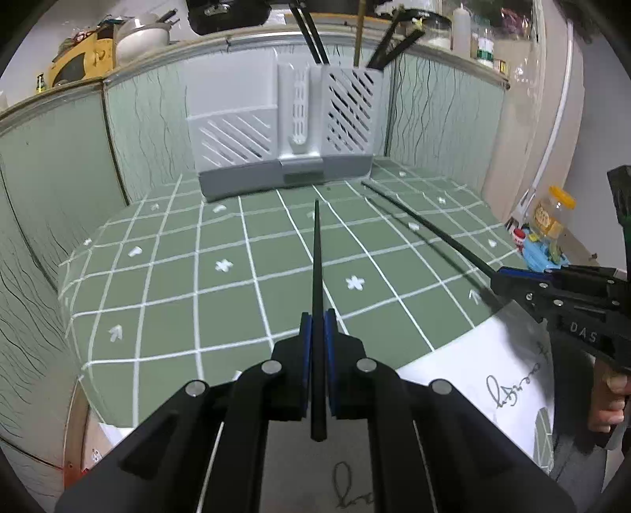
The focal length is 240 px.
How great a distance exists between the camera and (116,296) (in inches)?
6.21

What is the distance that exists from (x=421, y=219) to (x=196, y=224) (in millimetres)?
242

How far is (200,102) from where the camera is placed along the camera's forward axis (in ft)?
0.70

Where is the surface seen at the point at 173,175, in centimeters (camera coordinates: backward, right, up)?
(-64.6, -45.7, 27.9)

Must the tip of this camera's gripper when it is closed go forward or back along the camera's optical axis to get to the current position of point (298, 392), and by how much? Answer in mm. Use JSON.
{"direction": "back", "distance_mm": 60}

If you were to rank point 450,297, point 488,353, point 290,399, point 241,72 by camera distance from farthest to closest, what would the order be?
point 241,72 > point 450,297 > point 488,353 > point 290,399

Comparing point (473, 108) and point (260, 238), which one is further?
point (473, 108)

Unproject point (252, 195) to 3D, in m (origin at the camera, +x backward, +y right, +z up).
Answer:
(-0.288, -0.079, 0.083)

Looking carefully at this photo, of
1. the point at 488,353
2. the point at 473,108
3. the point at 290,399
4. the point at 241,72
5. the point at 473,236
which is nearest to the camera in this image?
the point at 290,399

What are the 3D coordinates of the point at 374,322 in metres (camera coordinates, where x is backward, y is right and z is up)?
(-0.158, 0.040, -0.041)

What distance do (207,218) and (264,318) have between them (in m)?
0.15

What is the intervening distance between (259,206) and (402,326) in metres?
0.20

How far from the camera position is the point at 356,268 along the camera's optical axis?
0.20 metres

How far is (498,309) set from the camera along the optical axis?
16.5 cm

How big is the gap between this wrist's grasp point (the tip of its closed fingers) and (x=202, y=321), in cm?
8.2

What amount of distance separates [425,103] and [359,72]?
0.47 m

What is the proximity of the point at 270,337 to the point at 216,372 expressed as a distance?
42mm

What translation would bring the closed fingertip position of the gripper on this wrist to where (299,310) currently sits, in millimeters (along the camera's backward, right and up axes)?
(-34, -11, 2)

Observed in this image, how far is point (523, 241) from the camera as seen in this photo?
49.0 centimetres

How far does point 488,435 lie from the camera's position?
40mm

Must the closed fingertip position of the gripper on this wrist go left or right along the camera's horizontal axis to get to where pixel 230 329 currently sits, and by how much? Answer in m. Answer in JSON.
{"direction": "left", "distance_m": 0.056}

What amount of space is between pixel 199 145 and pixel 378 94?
229 mm

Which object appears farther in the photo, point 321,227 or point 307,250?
point 321,227

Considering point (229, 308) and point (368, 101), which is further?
point (368, 101)

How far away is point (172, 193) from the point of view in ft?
1.00

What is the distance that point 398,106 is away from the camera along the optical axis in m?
0.55

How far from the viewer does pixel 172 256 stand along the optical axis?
200 mm
